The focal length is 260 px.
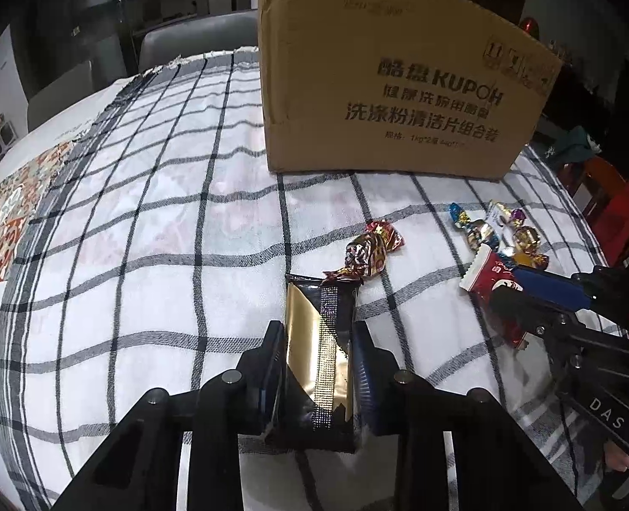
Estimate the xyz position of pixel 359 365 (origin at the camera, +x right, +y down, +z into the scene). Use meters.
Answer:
(0.016, 0.040, 0.088)

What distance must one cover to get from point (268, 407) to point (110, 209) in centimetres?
20.9

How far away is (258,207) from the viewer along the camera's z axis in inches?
6.78

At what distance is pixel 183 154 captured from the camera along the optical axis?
20.7cm

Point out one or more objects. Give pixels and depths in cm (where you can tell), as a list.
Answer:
- brown-red wrapped candy [369, 252]: 13.6 cm
- table [130, 250]: 15.0 cm
- patterned mat [7, 212]

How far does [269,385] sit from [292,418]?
1.28 inches

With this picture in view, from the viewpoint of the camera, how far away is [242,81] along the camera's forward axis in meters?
0.310

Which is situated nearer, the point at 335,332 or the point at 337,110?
the point at 335,332

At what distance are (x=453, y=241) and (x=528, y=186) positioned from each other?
17.7 centimetres

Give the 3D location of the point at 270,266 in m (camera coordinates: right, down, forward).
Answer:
(-0.025, 0.006, 0.149)

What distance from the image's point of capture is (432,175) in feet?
0.676

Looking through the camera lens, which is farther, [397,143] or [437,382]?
[397,143]

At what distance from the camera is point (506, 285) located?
120mm

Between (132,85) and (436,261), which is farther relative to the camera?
(132,85)

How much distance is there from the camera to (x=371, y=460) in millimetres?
94

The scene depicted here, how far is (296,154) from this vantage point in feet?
0.566

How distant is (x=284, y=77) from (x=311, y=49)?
2.3cm

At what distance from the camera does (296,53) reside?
0.358 feet
